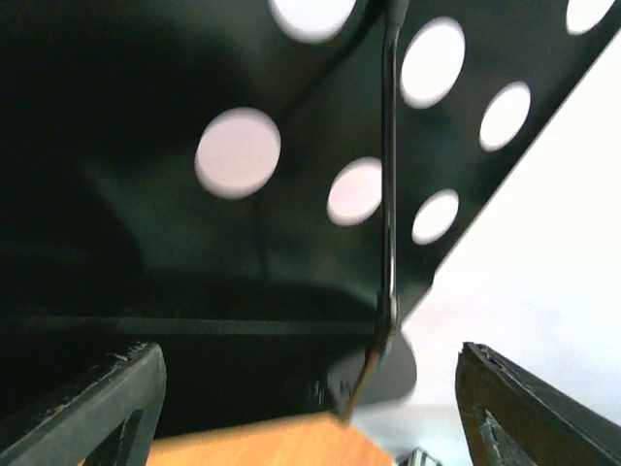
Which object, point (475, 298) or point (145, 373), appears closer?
point (145, 373)

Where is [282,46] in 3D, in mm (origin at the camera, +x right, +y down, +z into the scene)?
(-6, -42, 86)

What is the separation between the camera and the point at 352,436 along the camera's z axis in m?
0.650

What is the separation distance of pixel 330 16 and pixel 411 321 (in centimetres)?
59.6

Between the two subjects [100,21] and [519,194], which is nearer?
[100,21]

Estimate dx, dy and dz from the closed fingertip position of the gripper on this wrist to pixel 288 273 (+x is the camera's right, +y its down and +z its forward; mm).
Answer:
(-7, -19, 33)

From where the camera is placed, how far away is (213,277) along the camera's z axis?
4.49 inches

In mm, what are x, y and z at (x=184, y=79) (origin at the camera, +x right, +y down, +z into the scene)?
(-26, -32, 80)

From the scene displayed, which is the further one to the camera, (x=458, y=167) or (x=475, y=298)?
(x=475, y=298)

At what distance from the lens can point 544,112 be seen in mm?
143

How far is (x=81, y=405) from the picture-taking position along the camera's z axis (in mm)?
65

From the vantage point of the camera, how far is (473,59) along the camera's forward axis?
11.3cm

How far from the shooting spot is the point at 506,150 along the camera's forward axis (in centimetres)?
14.5

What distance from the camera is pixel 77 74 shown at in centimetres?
7.1

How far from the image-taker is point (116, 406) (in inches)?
2.86

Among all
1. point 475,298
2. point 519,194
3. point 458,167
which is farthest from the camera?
point 475,298

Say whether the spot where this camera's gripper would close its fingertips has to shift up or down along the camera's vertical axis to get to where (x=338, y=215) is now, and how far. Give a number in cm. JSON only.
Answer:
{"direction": "up", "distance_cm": 3.9}

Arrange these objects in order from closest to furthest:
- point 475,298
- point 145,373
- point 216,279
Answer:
point 145,373 < point 216,279 < point 475,298

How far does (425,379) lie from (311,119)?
646 millimetres

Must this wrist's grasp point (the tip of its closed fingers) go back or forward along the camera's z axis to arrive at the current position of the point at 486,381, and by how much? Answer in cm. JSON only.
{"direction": "back", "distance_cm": 1.8}

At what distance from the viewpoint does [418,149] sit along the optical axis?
123 mm

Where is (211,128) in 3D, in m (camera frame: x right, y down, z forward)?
(-0.023, -0.024, 0.089)

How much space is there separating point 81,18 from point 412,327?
630mm

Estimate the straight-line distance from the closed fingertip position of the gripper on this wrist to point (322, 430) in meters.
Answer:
0.616

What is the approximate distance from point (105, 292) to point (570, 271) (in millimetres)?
579

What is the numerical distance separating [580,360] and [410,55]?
616 millimetres

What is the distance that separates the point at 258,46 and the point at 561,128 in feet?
1.259
